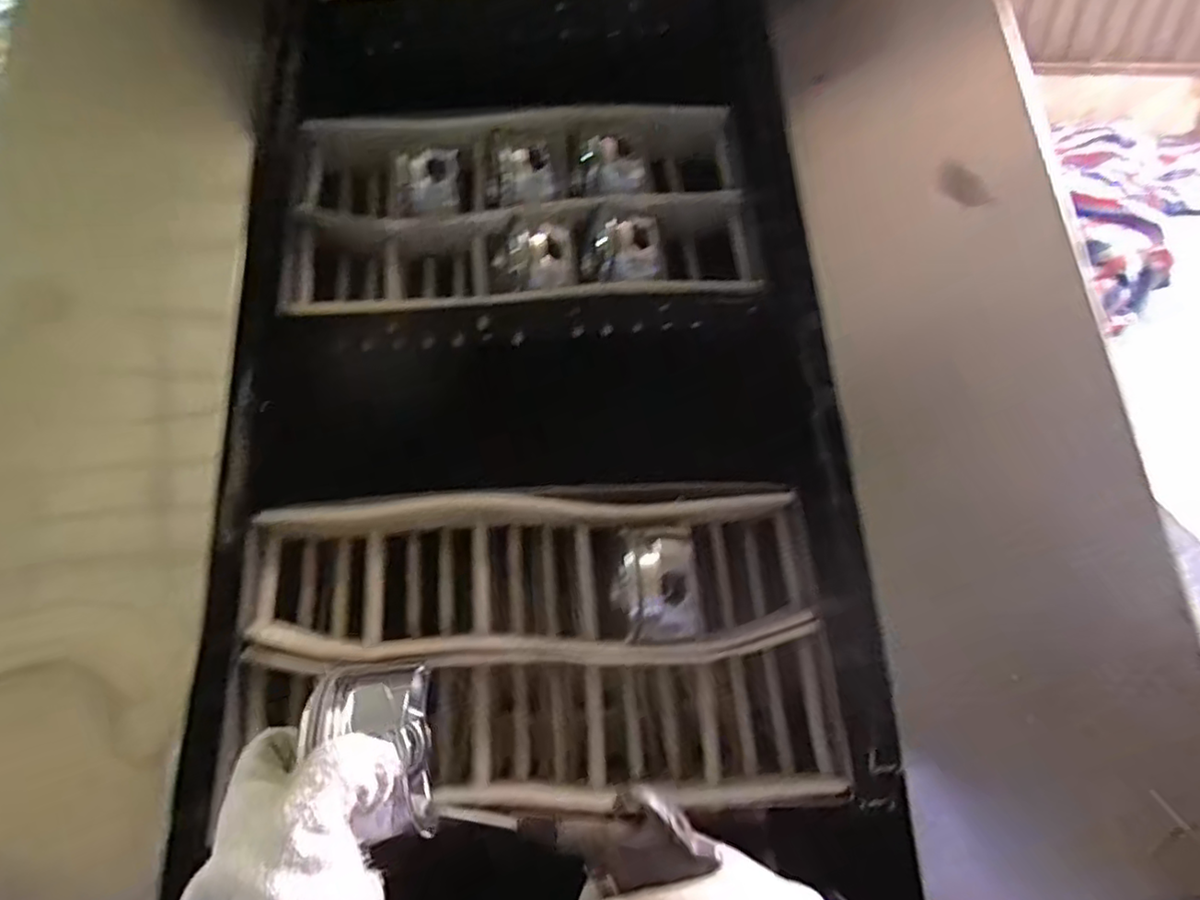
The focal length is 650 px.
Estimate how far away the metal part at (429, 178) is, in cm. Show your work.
Edge pixels: (429, 149), (429, 214)
True size ≈ 5.9 cm
Size in pixels = 214 - 149 = 65 px
Depth = focal length · true size / size in pixels = 650 · 5.9 / 65 = 59.0 cm
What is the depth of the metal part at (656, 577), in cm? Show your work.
Edge pixels: (656, 528), (656, 640)
True size ≈ 8.3 cm
Size in pixels = 640 - 528 = 112 px
Depth = focal length · true size / size in pixels = 650 · 8.3 / 112 = 48.2 cm
